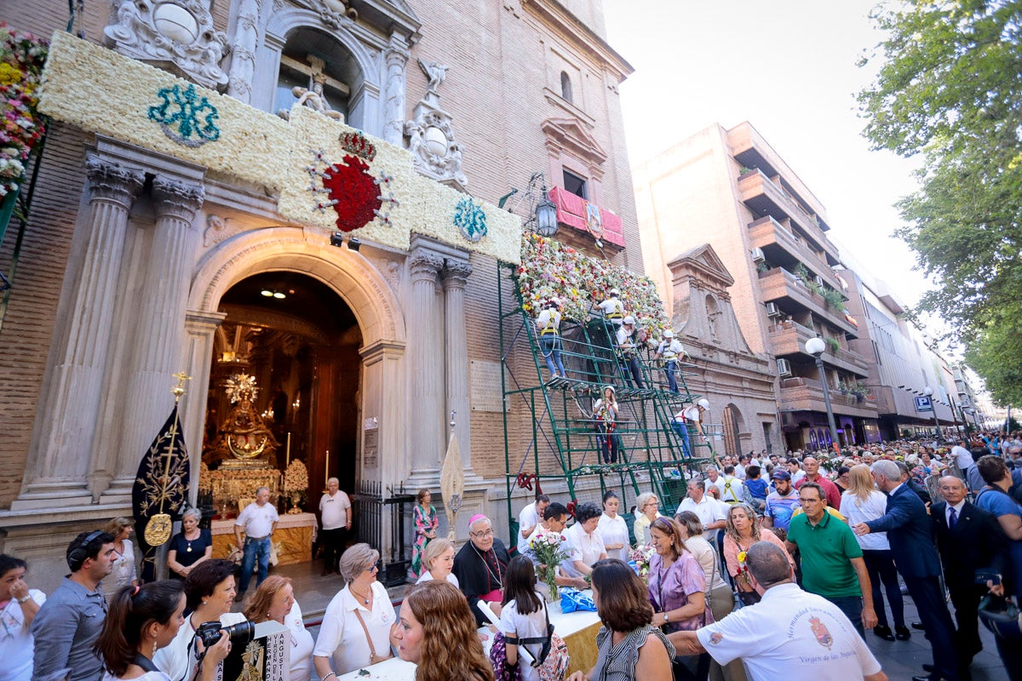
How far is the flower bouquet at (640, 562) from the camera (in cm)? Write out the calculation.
Opposite edges: (649, 544), (639, 576)
Real size ≈ 35.8 cm
Size in pixels = √((649 − 639)² + (576 − 544)²) = 34 px
Focal length ≈ 490 px
Depth = focal length × real size ÷ size in pixels = 490 × 35.8 ÷ 34 = 515.9 cm
